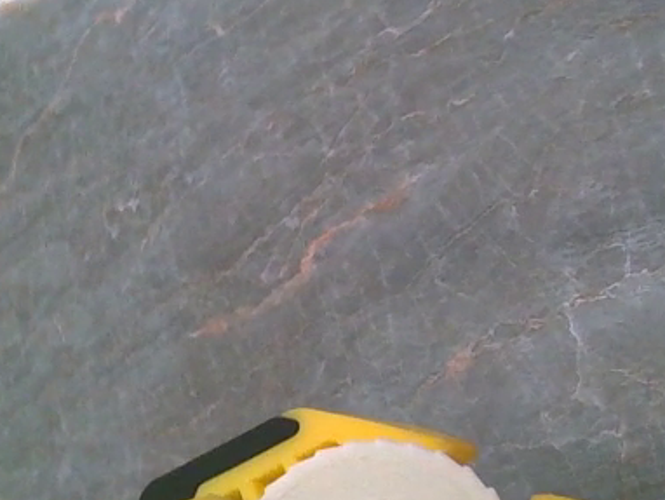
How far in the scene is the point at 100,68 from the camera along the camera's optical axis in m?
0.557

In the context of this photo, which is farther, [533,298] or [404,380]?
[404,380]

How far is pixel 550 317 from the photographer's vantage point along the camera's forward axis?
31.8cm

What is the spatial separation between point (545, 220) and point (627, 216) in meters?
0.039

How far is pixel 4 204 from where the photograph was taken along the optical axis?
1.944ft

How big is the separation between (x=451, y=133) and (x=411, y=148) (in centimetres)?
2.5

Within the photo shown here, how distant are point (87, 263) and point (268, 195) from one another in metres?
0.170

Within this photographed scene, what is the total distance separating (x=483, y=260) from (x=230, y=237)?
0.173 meters

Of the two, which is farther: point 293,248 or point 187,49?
point 187,49

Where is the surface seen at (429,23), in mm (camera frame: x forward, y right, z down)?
(393, 56, -130)

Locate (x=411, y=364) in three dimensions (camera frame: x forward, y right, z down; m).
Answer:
(0.353, 0.042, 0.060)

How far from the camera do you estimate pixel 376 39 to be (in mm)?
410

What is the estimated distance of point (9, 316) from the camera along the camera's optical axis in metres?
0.556

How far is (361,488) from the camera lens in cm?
8.5

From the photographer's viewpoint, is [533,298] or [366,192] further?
[366,192]

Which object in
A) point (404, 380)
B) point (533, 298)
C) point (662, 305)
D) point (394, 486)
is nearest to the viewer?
point (394, 486)

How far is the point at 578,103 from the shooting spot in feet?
1.092

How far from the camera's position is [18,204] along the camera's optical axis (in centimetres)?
58.1

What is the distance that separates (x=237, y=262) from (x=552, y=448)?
224 millimetres

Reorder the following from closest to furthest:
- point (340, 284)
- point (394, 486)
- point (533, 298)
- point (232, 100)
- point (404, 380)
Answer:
point (394, 486)
point (533, 298)
point (404, 380)
point (340, 284)
point (232, 100)

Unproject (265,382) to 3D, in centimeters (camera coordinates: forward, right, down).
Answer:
(40.3, -3.9, 7.8)

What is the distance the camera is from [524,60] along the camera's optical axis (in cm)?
35.4

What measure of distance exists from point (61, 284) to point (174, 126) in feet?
0.494
